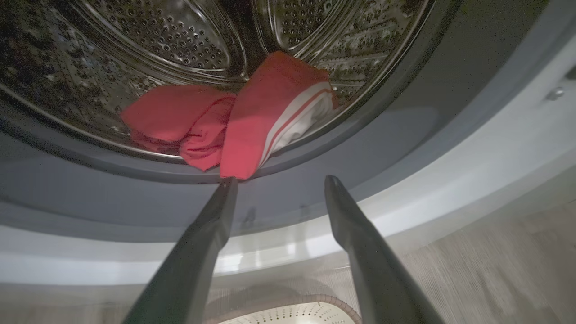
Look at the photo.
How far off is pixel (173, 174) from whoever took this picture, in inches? 8.6 in
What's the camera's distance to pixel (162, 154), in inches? 8.8 in
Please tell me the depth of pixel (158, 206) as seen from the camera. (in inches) 7.8 in
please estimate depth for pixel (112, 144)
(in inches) 8.4 in
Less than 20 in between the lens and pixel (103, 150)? Yes
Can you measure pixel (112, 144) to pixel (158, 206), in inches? 3.3 in
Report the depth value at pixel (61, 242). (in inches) 7.5 in
